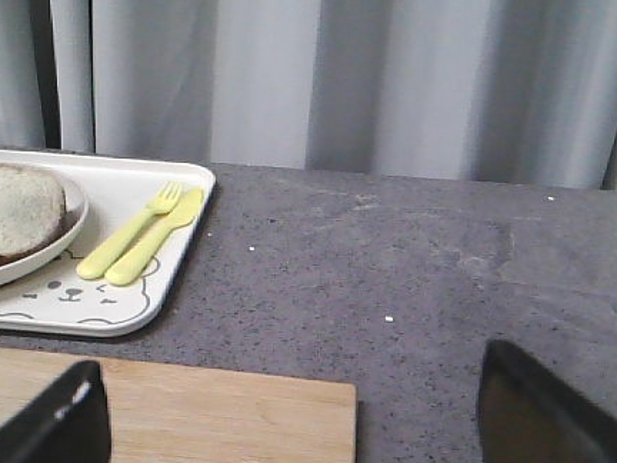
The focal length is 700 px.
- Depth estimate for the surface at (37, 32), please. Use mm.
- 711 millimetres
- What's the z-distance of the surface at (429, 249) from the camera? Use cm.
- 60.2 centimetres
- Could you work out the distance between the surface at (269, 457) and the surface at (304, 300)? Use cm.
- 16.8 centimetres
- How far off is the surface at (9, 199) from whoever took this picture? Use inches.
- 20.8 inches
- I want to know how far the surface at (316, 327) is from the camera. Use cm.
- 49.9 centimetres
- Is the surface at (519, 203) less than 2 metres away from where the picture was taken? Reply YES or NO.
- YES
